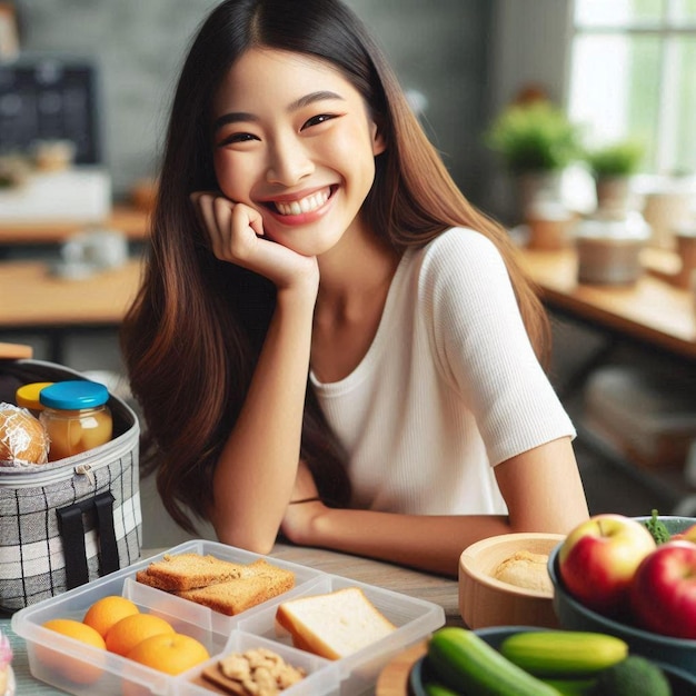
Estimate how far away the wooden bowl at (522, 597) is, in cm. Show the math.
Opposite edges: (458, 584), (552, 585)
True span ≈ 8.1 cm
Apparent span = sqrt((552 - 458)^2 + (585 - 584)^2) = 94 px
Focal length ≈ 1010 px
Depth = focal length * true span / apparent span = 1010 * 8.1 / 94 = 87.0 cm
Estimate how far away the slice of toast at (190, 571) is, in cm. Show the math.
Opposite edges: (137, 578), (243, 566)
True span ≈ 9.9 cm
Apparent span = sqrt((243 - 137)^2 + (578 - 566)^2) = 107 px
Depth = focal length * true span / apparent span = 1010 * 9.9 / 107 = 93.4 cm
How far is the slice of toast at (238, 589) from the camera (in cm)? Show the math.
Opposite edges: (178, 595), (294, 578)
True span ≈ 10.5 cm
Apparent span = sqrt((294 - 178)^2 + (595 - 578)^2) = 117 px
Depth = focal length * true span / apparent span = 1010 * 10.5 / 117 = 90.6 cm
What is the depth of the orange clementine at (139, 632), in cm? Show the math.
Opposite edges: (107, 649), (164, 620)
True span ≈ 5.4 cm
Apparent span = sqrt((164 - 107)^2 + (649 - 620)^2) = 64 px
Depth = focal length * true span / apparent span = 1010 * 5.4 / 64 = 85.2 cm
